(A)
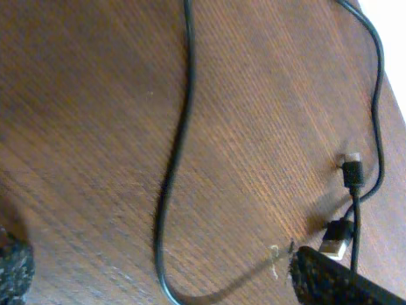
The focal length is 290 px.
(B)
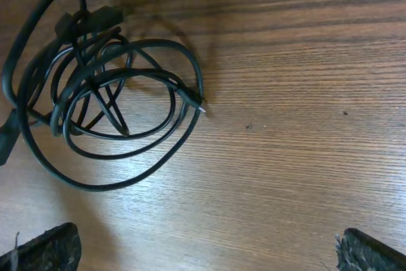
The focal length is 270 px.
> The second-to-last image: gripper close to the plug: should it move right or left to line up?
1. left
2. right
2
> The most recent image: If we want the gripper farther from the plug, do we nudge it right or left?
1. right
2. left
1
